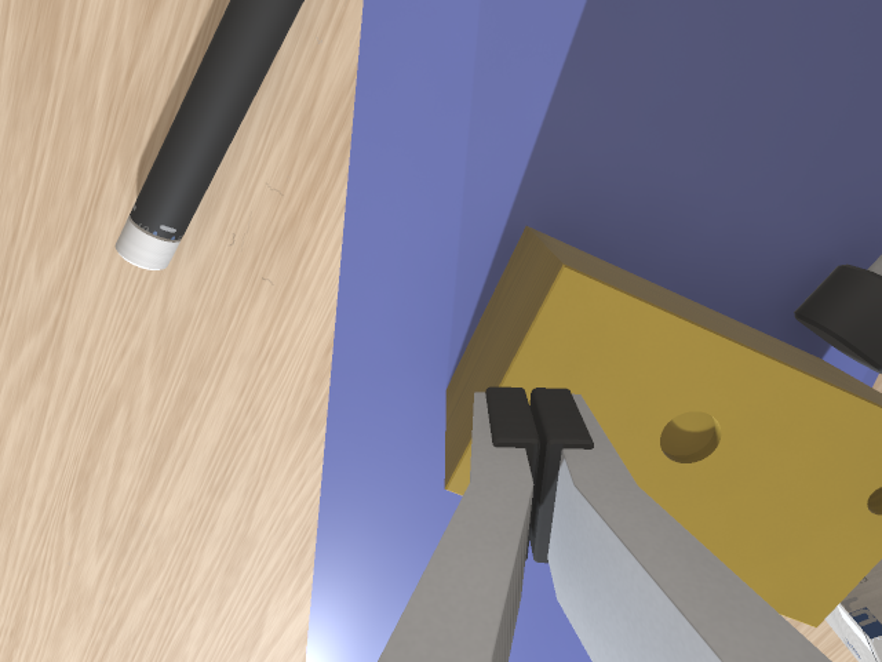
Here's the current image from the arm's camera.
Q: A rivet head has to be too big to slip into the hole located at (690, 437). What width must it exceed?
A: 1.6 centimetres.
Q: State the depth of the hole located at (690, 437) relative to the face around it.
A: 0.3 centimetres.
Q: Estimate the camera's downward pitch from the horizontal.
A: 70°.
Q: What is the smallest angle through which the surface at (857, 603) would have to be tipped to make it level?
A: 90°.
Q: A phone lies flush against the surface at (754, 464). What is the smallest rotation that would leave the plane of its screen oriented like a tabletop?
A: 0°.
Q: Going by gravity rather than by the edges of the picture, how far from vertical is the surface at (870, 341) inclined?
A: 90°.
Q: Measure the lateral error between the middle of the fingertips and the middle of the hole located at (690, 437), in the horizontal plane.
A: 5.1 centimetres.
